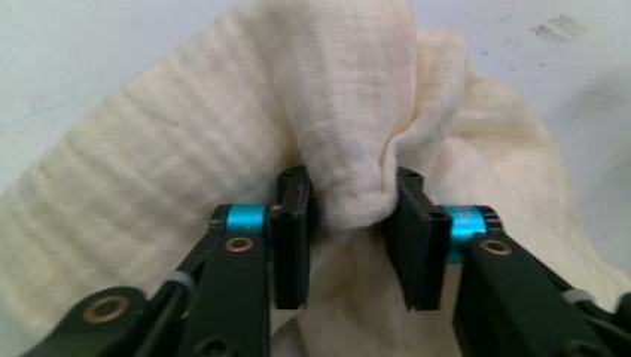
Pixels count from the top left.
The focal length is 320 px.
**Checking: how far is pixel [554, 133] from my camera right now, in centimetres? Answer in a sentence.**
Pixel [554, 133] appears at a camera distance of 18.1 centimetres.

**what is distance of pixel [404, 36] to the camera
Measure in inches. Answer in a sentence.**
Pixel [404, 36] lies at roughly 4.3 inches from the camera.

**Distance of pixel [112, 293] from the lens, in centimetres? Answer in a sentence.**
Pixel [112, 293] is at a depth of 6.1 centimetres.

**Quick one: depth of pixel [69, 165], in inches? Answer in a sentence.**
Pixel [69, 165] lies at roughly 3.8 inches from the camera.

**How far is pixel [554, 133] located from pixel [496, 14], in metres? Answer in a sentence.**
Measured in 3D, the distance from pixel [554, 133] to pixel [496, 14] is 0.105 metres.

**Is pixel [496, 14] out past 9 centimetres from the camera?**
Yes.

